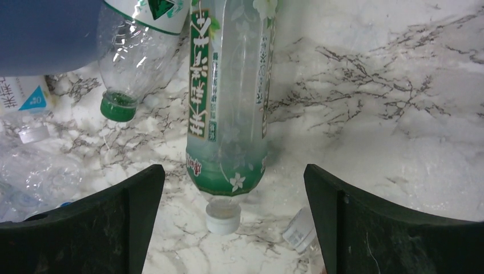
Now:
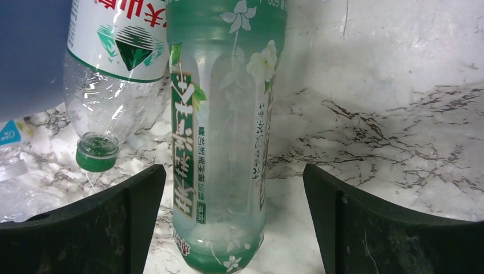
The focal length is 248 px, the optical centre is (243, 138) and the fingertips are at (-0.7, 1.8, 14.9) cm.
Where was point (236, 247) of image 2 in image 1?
[241, 165]
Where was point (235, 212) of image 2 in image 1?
[241, 132]
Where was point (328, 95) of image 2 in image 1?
[320, 42]
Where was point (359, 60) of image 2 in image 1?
[346, 9]
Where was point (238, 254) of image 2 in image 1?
[243, 173]
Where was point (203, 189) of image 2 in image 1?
[215, 108]
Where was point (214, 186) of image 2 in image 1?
[224, 106]
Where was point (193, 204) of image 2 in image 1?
[205, 125]
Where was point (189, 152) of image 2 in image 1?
[204, 78]
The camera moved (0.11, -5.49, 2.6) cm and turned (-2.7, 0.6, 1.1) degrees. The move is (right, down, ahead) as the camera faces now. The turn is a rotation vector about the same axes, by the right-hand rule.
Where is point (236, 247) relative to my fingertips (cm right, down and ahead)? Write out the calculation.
Match in image 1: (241, 165)
Lens distortion: small
Without the rotation = (241, 165) rotated by (2.7, -0.6, -1.1) degrees = (239, 153)
Parallax in y = 153 - 247 = -94 px
Pixels from centre = 153 - 138 = 15 px
Depth = (focal length × move down - pixels from centre × move ahead) / parallax = (248 × (-5.49) - 15 × 2.6) / (-94) = (-1361.52 - 39) / (-94) = -1400.52 / (-94) = 14.9 cm
Right of the camera = (x - centre x) × depth / focal length = (236 - 243) × 14.9 / 248 = -0.4 cm
Down from the camera = (y - centre y) × depth / focal length = (247 - 138) × 14.9 / 248 = 6.5 cm
From the fingertips = (right, down, depth) - fingertips = (-0.4, 6.5, 14.9) - (-0.7, 1.8, 14.9) = (0.3, 4.7, 0.0) cm
Would the fingertips close on that exact spot? no
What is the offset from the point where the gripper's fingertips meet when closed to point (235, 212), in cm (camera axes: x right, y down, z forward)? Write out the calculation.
Match in image 1: (241, 132)
Lens distortion: small
Without the rotation = (241, 132) rotated by (2.7, -0.6, -1.1) degrees = (238, 120)
Parallax in y = 120 - 212 = -92 px
Pixels from centre = 120 - 138 = -18 px
Depth = (focal length × move down - pixels from centre × move ahead) / parallax = (248 × (-5.49) - (-18) × 2.6) / (-92) = (-1361.52 - (-46.8)) / (-92) = -1314.72 / (-92) = 14.3 cm
Right of the camera = (x - centre x) × depth / focal length = (235 - 243) × 14.3 / 248 = -0.5 cm
Down from the camera = (y - centre y) × depth / focal length = (212 - 138) × 14.3 / 248 = 4.3 cm
From the fingertips = (right, down, depth) - fingertips = (-0.5, 4.3, 14.3) - (-0.7, 1.8, 14.9) = (0.2, 2.5, -0.6) cm
Would the fingertips close on that exact spot? yes
